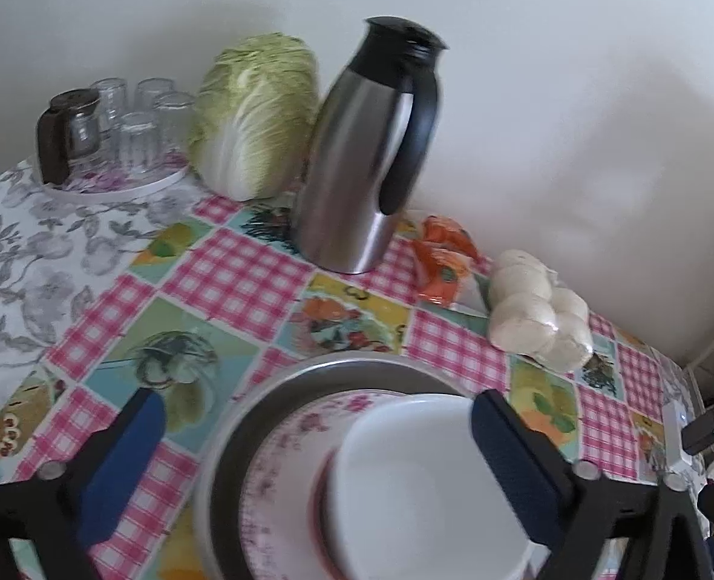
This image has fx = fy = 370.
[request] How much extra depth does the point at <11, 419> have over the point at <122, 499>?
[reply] Roughly 0.118 m
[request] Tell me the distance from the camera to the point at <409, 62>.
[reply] Roughly 0.270 m
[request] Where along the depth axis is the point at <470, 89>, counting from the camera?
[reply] Roughly 0.438 m
